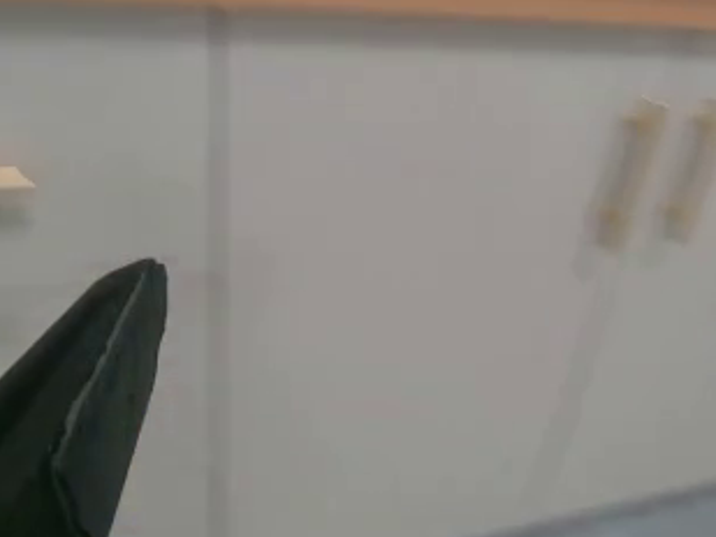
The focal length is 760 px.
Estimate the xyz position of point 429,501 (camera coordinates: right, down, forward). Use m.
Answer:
(0.092, 0.296, 0.949)

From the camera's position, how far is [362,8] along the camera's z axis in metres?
0.561

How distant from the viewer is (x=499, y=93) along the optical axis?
65.0 cm

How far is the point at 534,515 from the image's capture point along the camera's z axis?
3.459ft

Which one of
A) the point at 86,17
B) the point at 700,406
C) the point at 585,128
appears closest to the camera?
the point at 86,17

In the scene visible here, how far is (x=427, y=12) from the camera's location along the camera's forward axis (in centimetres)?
58.5

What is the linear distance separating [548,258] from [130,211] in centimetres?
42.2

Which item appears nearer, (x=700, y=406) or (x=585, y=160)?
(x=585, y=160)

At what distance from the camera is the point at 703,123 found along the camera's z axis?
0.752m

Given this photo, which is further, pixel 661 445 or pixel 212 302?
pixel 661 445

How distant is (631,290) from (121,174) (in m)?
0.574

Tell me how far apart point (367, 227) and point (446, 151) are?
97mm

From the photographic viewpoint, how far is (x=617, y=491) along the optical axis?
3.607 ft

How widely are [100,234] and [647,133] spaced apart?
51.1 cm

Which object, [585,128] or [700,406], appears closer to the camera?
[585,128]

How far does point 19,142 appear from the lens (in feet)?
1.766

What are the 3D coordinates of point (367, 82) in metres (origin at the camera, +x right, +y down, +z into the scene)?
(0.008, -0.147, 0.602)

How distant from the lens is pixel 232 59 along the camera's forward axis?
0.556m

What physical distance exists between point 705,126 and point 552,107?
192 mm

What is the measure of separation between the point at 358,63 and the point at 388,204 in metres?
0.136

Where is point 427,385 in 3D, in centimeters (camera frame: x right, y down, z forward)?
(7.7, 12.9, 82.8)

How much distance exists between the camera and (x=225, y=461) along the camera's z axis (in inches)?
30.68

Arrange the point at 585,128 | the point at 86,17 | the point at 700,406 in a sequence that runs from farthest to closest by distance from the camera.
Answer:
1. the point at 700,406
2. the point at 585,128
3. the point at 86,17
